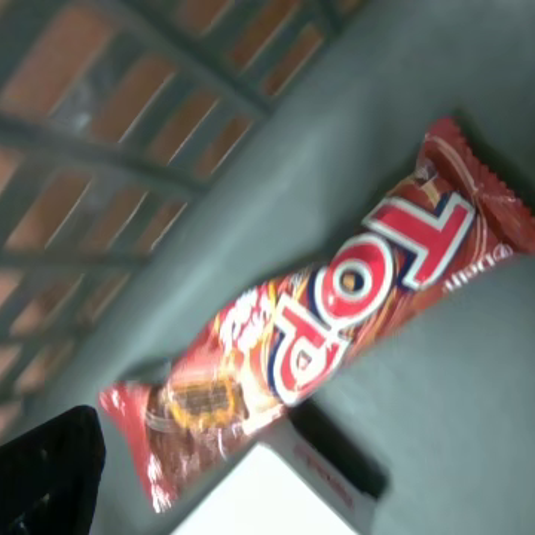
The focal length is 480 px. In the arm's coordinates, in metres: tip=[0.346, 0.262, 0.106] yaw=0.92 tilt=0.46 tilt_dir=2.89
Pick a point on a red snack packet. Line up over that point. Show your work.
Red snack packet: at (451, 223)
Where the gripper would land: (373, 351)
Offset right in the picture ≈ 0.026 m
Offset up in the picture ≈ 0.046 m
Picture right, in the arm's axes = (cos(yaw), sin(yaw)) = (cos(0.92), sin(0.92)) = (0.606, 0.796)
Picture up, in the arm's axes = (-sin(yaw), cos(yaw)) = (-0.796, 0.606)
Move = offset right × picture right + offset up × picture up = 0.026 × (0.606, 0.796) + 0.046 × (-0.796, 0.606) = (-0.021, 0.049) m
New position = tip + move = (0.346, 0.262) + (-0.021, 0.049) = (0.325, 0.311) m
Length of the move = √((-0.021)² + 0.049²) = 0.053 m
Lined up before moving (within 0.02 m)? 0.053 ≥ 0.02, so no
